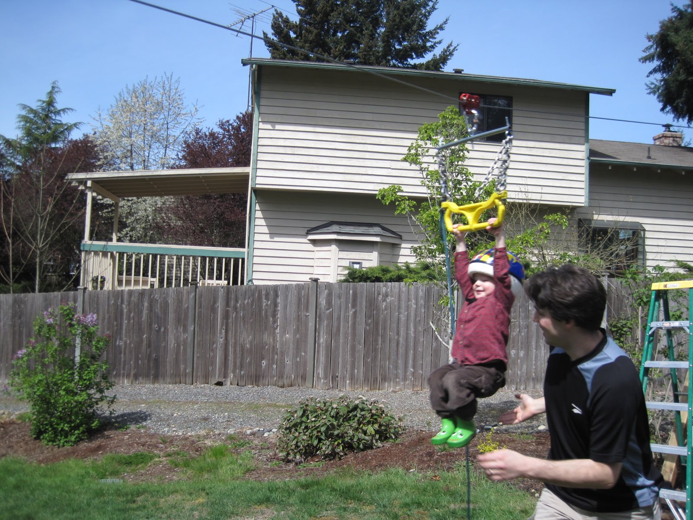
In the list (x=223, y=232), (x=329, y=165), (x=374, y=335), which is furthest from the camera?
(x=223, y=232)

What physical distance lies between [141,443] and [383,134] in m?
9.14

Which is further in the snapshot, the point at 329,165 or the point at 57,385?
the point at 329,165

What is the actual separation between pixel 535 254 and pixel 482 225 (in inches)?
249

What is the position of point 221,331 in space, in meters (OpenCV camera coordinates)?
(-2.34, 1.34, 11.52)

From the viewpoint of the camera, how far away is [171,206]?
25297mm

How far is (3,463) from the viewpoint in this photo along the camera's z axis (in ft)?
23.4

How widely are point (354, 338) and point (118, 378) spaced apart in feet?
15.4

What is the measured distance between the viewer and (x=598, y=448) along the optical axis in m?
2.24

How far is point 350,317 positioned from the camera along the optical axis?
36.0 ft

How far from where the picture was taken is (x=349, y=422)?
701 centimetres

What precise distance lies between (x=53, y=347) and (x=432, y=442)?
21.7ft

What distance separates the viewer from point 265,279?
14.4 meters

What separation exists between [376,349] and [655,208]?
9.12 m

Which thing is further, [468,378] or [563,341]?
[468,378]

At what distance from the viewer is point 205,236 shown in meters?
24.2

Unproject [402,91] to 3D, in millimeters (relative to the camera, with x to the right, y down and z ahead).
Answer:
(1319, -3958, 14438)

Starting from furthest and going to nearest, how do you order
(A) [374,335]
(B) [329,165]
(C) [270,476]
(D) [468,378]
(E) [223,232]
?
(E) [223,232] → (B) [329,165] → (A) [374,335] → (C) [270,476] → (D) [468,378]

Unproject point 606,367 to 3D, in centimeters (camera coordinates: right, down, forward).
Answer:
(98, 41, 231)

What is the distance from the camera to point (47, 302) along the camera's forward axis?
12.8 meters

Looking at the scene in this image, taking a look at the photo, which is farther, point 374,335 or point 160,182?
point 160,182

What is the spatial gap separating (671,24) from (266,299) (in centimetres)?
1776

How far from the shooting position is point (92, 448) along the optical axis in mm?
7645
